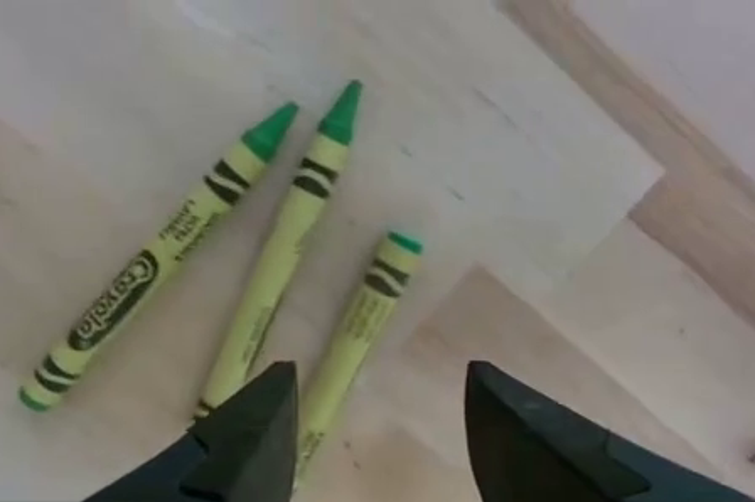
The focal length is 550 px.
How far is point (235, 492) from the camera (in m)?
0.060
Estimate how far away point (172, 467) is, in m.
0.065
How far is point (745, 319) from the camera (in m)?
0.132
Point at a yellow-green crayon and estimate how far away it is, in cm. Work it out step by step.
Position in the image: (226, 184)
Endpoints: (28, 405), (296, 106)
Size in pixels = sqrt((296 - 28)^2 + (405 - 106)^2) = 402 px
Real size ≈ 9.1 cm
Distance = focal length * real size / size in pixels = 550 * 9.1 / 402 = 12.5 cm
